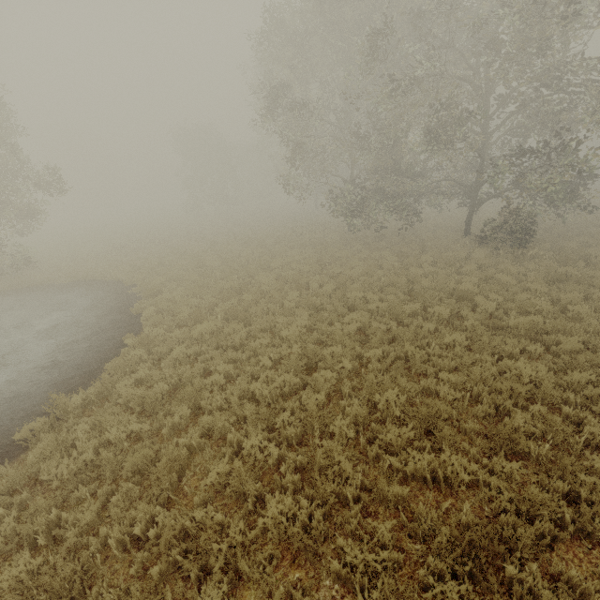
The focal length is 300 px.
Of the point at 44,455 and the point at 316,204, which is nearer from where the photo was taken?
the point at 44,455

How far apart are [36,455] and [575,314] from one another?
14022 mm

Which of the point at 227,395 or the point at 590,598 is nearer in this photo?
the point at 590,598

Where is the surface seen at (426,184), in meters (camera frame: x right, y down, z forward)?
(8.57, -7.87, 20.39)

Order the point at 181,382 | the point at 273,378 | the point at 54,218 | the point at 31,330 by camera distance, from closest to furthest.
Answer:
the point at 273,378 → the point at 181,382 → the point at 31,330 → the point at 54,218

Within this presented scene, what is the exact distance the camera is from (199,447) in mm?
5871

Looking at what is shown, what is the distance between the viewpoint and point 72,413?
269 inches

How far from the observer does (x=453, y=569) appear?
3.74m

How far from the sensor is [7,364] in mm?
9797

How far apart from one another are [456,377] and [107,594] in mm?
6825

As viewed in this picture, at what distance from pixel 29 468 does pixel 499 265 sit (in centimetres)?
1666

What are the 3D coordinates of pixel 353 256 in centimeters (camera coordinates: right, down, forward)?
(306, -248, 1705)

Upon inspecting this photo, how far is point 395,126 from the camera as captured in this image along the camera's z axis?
690 inches

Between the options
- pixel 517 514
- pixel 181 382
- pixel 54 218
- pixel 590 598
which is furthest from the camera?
pixel 54 218

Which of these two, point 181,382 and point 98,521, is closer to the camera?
point 98,521

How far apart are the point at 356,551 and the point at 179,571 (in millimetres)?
2218

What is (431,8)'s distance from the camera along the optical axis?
13.2 meters

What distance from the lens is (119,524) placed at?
15.1 ft

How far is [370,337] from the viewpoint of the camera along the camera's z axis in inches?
336

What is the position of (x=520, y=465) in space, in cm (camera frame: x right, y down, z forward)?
(356, 267, 484)
